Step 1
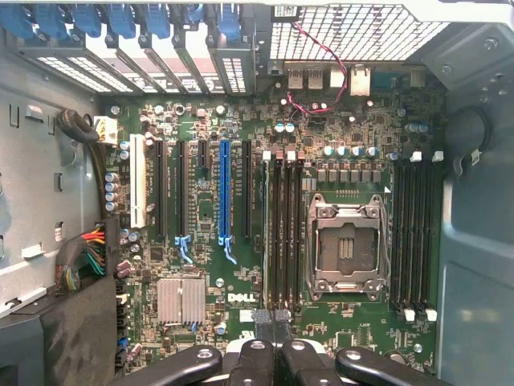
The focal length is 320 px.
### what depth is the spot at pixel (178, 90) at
28.8 cm

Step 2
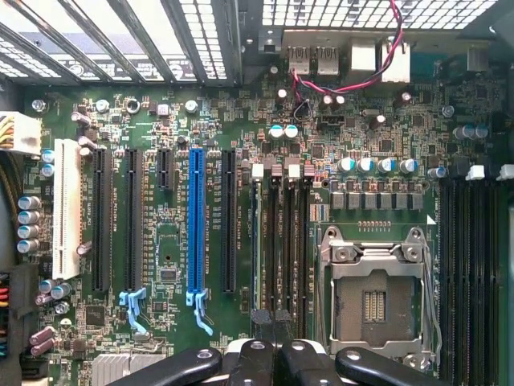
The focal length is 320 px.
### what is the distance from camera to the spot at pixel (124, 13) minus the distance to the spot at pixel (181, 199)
-8.1 cm

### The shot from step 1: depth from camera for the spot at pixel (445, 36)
21.2 cm

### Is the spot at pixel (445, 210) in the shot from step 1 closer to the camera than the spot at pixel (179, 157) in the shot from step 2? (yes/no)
no

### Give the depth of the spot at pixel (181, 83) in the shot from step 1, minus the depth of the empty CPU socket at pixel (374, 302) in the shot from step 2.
6.0 cm

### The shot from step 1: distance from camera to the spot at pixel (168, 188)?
30.6 cm

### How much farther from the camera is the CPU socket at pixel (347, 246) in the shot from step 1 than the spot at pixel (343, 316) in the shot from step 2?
9.9 cm

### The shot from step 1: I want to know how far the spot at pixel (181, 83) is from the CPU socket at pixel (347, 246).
21.3 cm

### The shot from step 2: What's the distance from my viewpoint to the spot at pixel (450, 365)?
20.7 cm

